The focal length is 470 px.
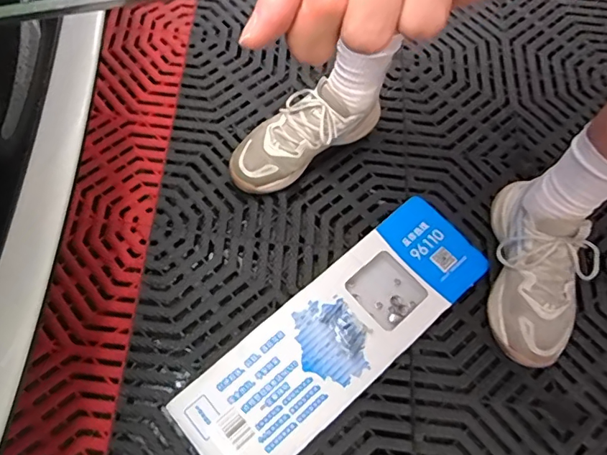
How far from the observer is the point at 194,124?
773 millimetres

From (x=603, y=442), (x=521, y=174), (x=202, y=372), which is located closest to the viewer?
(x=202, y=372)

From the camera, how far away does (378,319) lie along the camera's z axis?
67.8 centimetres

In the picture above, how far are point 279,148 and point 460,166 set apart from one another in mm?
314

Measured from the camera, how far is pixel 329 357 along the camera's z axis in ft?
2.040

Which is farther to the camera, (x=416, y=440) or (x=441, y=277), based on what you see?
(x=441, y=277)

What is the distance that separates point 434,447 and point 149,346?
1.305ft

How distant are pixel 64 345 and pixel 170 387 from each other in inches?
6.32

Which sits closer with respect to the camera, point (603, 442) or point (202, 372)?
point (202, 372)

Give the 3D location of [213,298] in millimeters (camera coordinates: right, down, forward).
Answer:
(-130, 103, 658)

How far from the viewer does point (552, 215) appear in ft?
2.191

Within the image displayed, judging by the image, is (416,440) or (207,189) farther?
(207,189)

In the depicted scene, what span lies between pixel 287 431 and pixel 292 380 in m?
0.061

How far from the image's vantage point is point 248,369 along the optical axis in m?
0.598

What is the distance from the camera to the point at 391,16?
0.181 m

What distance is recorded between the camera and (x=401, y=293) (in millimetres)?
699

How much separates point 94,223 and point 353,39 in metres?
0.592

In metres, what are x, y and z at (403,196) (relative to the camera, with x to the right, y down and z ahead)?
(0.151, -0.048, 0.776)

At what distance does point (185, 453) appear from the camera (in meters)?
0.578

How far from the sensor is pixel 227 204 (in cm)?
72.6

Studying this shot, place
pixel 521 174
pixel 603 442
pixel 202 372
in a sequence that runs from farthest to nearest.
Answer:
pixel 521 174, pixel 603 442, pixel 202 372

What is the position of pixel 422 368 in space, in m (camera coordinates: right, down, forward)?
(0.157, 0.194, 0.673)

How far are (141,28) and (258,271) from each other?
0.508 metres
